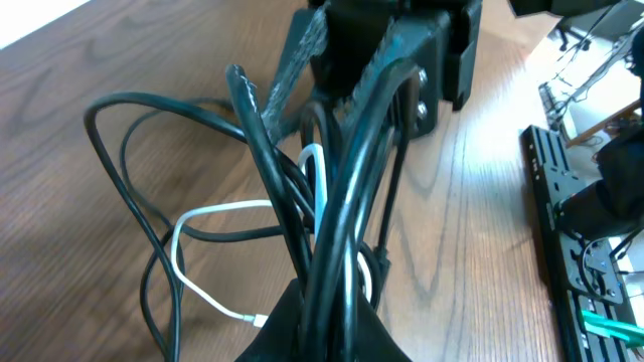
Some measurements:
Question: Camera-to-spot at pixel (213, 40) range, in centimetres? Answer in a sentence.
Answer: I'd say 51.6 cm.

Question: Depth of the spot at pixel (451, 250) from the viewer, in centimetres? Tell me briefly.
Answer: Depth: 38.9 cm.

Question: i need the depth for the spot at pixel (543, 34)
Answer in centimetres. Answer in a sentence.
Answer: I'd say 77.2 cm.

Question: Tell me the distance between the camera and the spot at pixel (113, 24). Answer in centimetres. Answer in a sentence.
Answer: The spot at pixel (113, 24) sits about 48.0 cm away.

Question: Judging from the image, how far is the spot at pixel (444, 92) from the spot at pixel (451, 250), in centimetres? Answer in a sentence.
Answer: The distance is about 25.6 cm.

Question: Depth estimate for the spot at pixel (420, 35), please. Answer in centimetres. Tell me briefly.
Answer: Around 14.8 cm.

Question: From where this photo was taken, how far away is the spot at pixel (444, 92), in centimetres? Answer in a sentence.
Answer: It's roughly 18.7 cm from the lens.

